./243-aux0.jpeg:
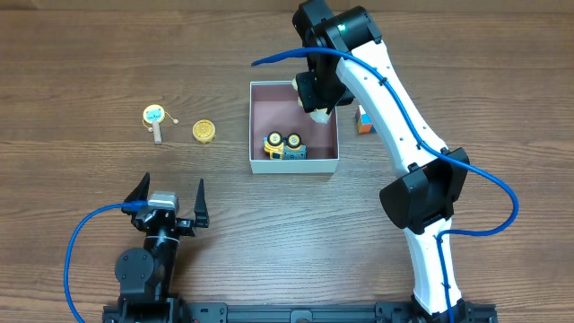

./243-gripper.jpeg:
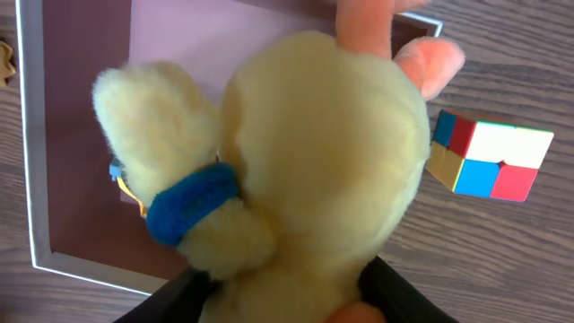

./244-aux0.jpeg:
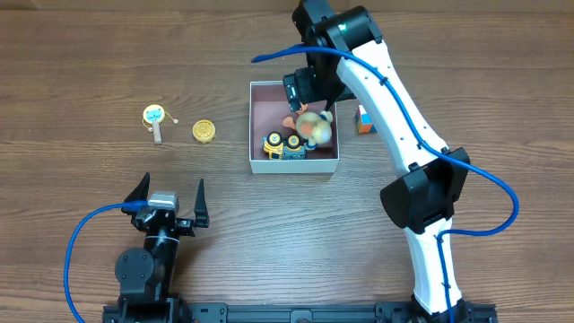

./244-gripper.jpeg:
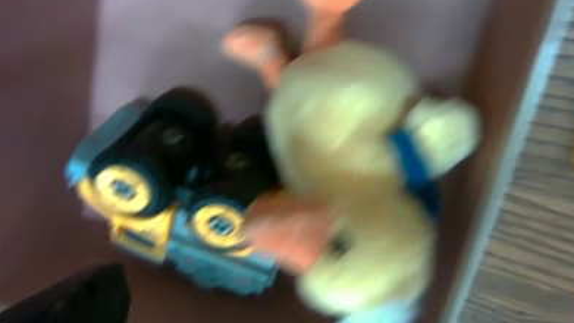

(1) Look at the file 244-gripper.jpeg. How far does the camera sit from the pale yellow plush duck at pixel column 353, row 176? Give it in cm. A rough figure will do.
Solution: 18 centimeters, roughly.
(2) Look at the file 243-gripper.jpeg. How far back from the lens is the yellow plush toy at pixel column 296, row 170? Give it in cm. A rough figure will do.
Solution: I'd say 8 centimeters.
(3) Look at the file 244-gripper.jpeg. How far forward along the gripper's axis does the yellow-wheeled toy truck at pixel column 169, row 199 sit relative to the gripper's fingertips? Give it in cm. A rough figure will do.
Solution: About 9 centimeters.
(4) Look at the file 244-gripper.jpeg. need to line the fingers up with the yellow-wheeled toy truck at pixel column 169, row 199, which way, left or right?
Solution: Left, no doubt.
